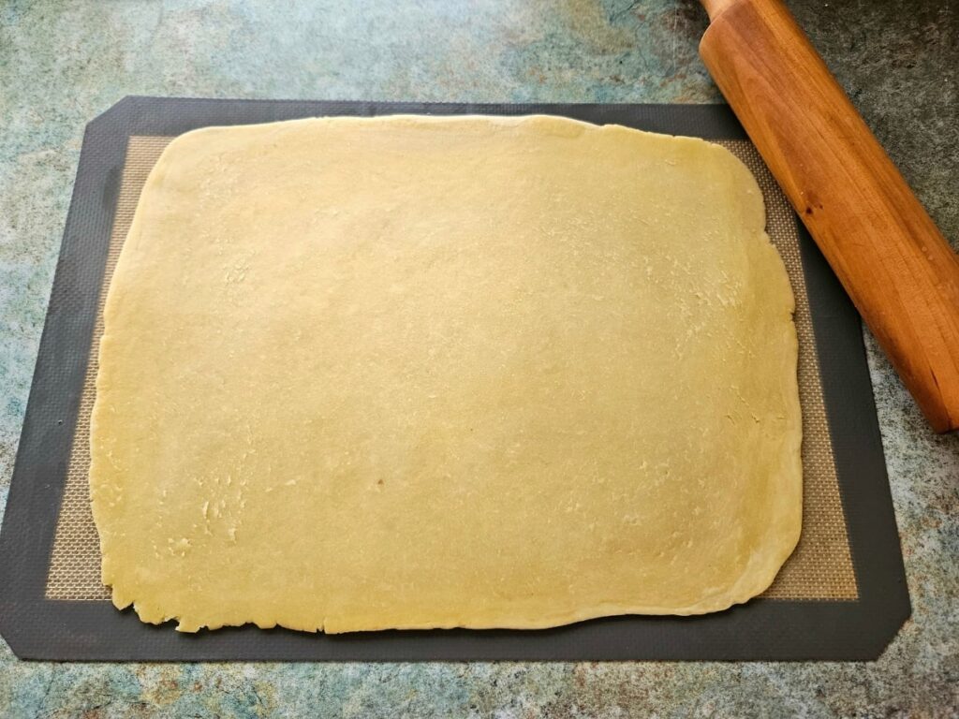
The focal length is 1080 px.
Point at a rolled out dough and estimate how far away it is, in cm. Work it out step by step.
Location: (445, 380)
Opposite edges: (100, 389), (795, 365)
Apparent size = √((795 - 100)² + (389 - 365)²) = 695 px
Physical size ≈ 35.2 cm
Depth = focal length · physical size / apparent size = 1080 · 35.2 / 695 = 54.7 cm
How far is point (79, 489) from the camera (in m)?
0.54
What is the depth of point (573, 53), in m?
0.64
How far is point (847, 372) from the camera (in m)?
0.57
